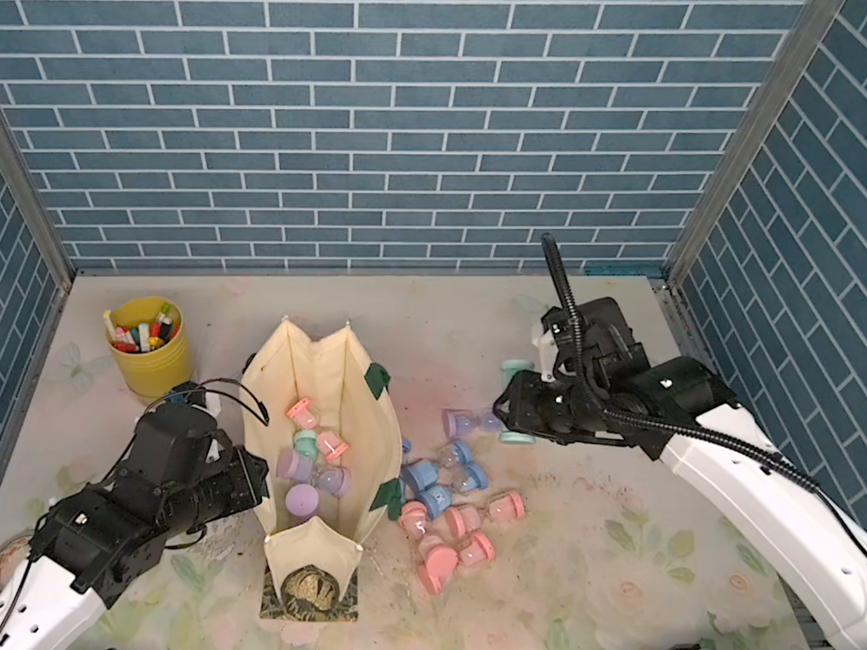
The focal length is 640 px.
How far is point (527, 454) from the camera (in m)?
0.993
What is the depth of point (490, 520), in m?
0.910
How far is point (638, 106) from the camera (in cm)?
100.6
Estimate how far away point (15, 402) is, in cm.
109.6
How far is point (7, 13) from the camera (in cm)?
88.9
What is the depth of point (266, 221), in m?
1.181
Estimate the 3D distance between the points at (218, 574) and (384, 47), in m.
0.778
